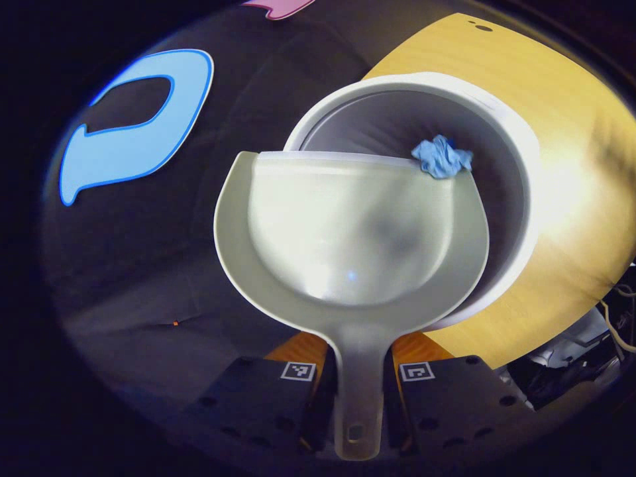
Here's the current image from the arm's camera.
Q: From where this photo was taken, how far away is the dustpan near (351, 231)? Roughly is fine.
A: 0.15 m
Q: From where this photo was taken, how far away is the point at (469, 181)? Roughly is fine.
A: 0.13 m
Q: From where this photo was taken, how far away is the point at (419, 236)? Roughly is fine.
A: 0.14 m
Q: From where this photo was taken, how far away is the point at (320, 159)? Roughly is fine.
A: 0.15 m
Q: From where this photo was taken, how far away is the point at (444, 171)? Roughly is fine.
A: 0.14 m
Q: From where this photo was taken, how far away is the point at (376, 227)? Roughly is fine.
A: 0.15 m
